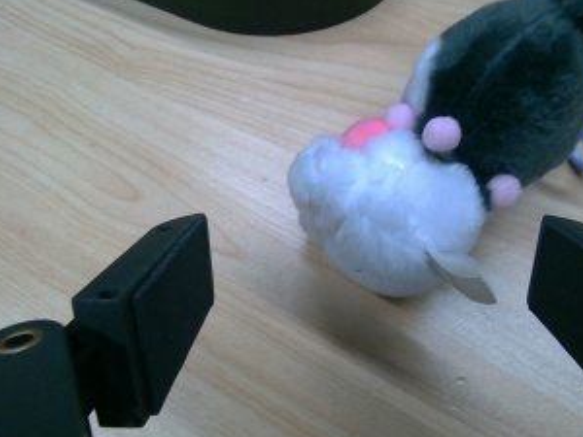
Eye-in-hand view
The image puts the plush toy seen at (449, 154) at a depth of 0.11 m.
From the look of it, the spot at (362, 109) is 0.18 m from the camera.
The estimated depth of the spot at (125, 362) from the camera is 0.07 m.
Behind the spot at (109, 303), at a greater camera distance, sits the spot at (280, 395), by 0.06 m.
The estimated depth of the spot at (65, 39) from the camera is 0.22 m.
The camera is separated from the spot at (401, 321) by 0.14 m.
The spot at (0, 214) is at a depth of 0.17 m.
